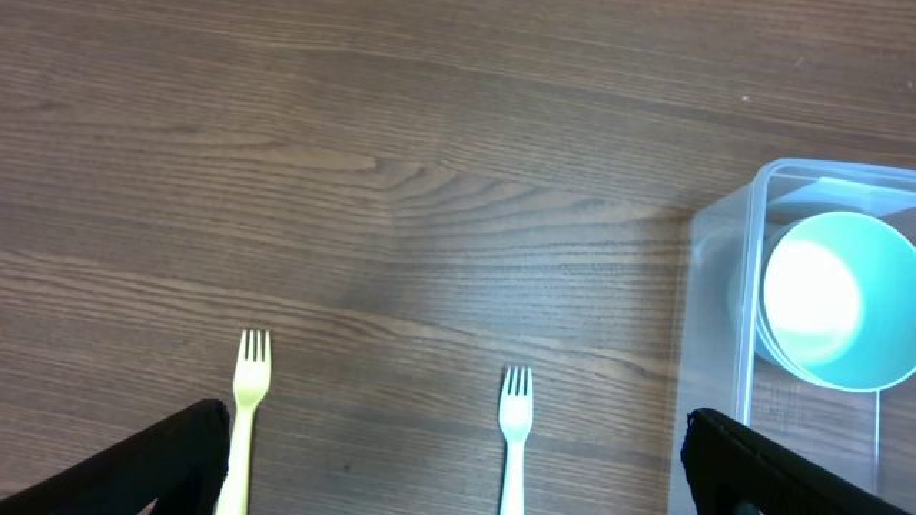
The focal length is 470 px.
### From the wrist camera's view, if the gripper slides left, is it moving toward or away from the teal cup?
Away from

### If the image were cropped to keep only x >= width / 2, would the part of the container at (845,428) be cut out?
No

